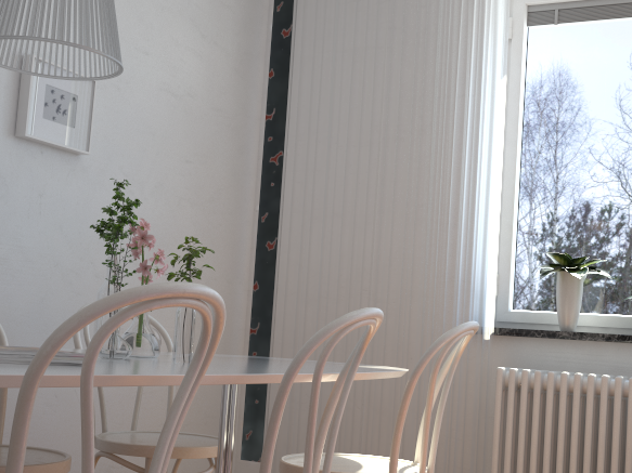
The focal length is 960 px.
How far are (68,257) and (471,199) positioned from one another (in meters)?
1.60

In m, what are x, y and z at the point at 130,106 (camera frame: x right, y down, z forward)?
(-0.71, -0.49, 3.72)

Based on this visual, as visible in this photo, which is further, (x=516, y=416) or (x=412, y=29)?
(x=412, y=29)

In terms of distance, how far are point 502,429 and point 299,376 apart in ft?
5.99

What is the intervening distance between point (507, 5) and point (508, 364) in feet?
4.81

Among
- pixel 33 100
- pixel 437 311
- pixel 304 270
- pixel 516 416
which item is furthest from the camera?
pixel 304 270

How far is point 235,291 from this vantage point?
437 cm

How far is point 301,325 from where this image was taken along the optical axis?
166 inches

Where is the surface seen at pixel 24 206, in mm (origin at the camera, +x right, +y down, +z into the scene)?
(-968, -100, 3244)

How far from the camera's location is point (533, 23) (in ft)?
13.8

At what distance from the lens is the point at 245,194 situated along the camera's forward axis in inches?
174

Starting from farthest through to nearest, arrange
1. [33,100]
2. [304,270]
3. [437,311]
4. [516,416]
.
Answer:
[304,270], [437,311], [516,416], [33,100]

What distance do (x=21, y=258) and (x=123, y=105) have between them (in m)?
0.76

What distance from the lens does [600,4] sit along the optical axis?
4.08 metres

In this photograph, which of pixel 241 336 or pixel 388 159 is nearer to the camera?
pixel 388 159

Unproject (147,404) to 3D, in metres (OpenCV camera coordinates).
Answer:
(-0.67, 0.67, 3.82)

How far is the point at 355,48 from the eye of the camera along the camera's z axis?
4.24m

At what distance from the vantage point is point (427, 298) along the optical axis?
3.94 m

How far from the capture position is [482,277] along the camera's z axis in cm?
386

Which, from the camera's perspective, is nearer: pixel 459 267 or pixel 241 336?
pixel 459 267

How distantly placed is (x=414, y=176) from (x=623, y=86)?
0.95m

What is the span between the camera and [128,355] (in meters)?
2.14

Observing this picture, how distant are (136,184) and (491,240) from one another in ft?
4.65
